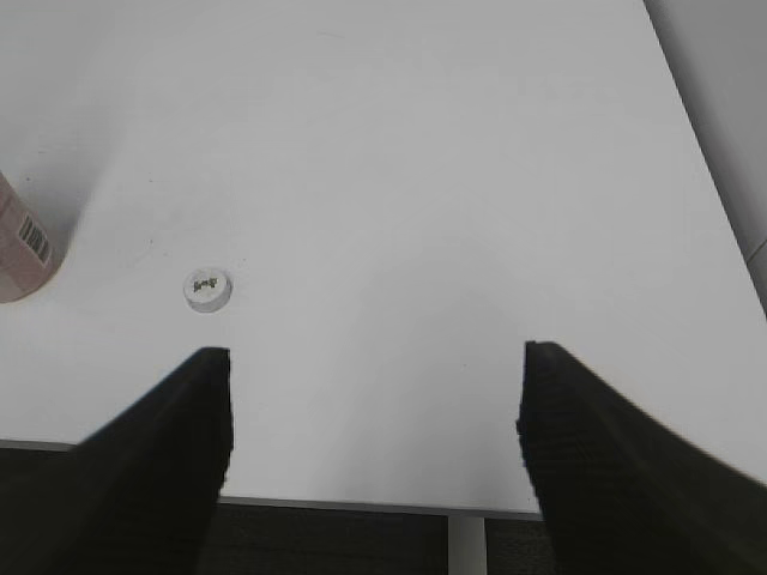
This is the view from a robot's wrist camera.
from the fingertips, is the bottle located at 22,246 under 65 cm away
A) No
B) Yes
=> B
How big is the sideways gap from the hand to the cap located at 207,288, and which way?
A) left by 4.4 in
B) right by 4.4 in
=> A
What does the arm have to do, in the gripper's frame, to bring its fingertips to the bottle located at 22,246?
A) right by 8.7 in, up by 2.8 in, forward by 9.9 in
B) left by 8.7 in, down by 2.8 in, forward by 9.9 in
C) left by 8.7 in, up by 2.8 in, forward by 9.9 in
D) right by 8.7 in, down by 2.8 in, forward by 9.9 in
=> B
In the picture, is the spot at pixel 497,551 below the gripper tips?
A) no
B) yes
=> B
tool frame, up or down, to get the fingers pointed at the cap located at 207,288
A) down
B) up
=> A
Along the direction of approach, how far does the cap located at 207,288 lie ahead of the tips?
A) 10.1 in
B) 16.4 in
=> A
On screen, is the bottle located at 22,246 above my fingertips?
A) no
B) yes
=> B
